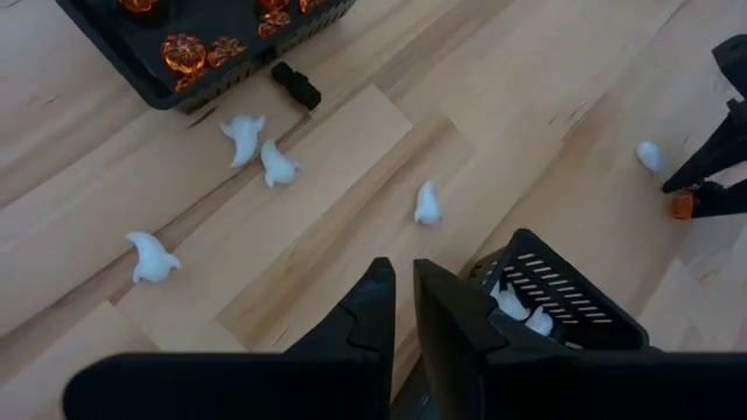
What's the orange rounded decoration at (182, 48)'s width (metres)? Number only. 0.025
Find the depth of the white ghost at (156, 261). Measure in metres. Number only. 0.199
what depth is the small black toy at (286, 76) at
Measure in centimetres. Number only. 23.4
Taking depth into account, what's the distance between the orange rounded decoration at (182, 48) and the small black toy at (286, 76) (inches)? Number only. 2.4
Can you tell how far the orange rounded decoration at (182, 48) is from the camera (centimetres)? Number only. 21.7
